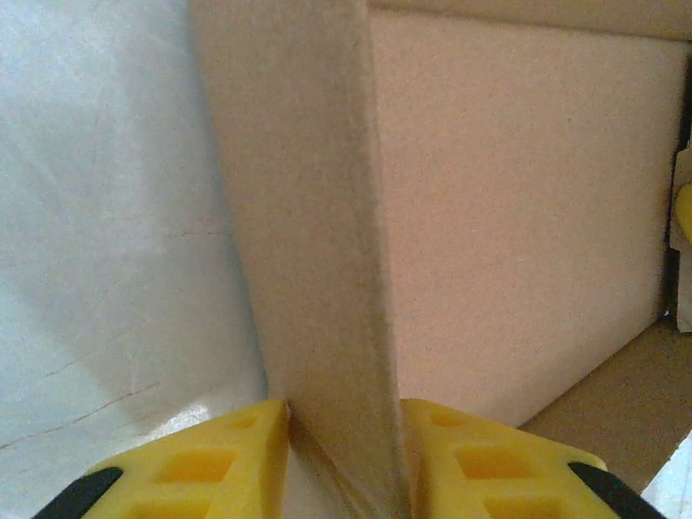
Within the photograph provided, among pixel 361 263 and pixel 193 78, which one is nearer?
pixel 361 263

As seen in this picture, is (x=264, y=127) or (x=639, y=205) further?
(x=639, y=205)

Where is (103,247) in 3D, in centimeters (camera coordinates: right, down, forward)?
(-4.7, -0.3, 8.3)

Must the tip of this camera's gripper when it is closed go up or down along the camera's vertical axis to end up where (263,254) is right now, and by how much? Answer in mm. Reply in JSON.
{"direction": "up", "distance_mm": 36}

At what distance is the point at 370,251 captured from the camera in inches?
2.40

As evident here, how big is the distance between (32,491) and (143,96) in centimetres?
8.1

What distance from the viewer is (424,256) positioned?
13.4 centimetres

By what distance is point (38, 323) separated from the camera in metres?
0.079

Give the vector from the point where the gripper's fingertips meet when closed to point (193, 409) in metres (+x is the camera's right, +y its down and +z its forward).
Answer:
(-0.036, 0.000, 0.007)

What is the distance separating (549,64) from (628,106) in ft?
0.239

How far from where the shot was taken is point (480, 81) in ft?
0.440

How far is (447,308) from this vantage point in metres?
0.145

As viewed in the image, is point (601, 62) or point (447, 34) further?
point (601, 62)

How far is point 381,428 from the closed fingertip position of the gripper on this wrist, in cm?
2.5

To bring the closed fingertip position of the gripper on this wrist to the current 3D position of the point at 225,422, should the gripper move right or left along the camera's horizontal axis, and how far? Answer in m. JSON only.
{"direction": "left", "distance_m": 0.022}

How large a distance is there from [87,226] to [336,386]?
0.056 m

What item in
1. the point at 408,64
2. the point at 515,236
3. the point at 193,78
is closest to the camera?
the point at 193,78

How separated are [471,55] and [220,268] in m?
0.099

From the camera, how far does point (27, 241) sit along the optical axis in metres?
0.076

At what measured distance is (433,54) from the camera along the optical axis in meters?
0.121

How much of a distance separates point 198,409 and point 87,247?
0.149ft

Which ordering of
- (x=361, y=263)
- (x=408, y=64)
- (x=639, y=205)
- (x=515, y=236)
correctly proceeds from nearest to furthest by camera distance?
(x=361, y=263) → (x=408, y=64) → (x=515, y=236) → (x=639, y=205)

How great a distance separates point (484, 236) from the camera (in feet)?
0.493

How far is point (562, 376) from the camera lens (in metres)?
0.202

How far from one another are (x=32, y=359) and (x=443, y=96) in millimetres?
121

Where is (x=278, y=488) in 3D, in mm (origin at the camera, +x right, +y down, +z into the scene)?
(-12, 44, 82)

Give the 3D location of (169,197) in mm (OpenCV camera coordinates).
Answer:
(-36, -13, 88)
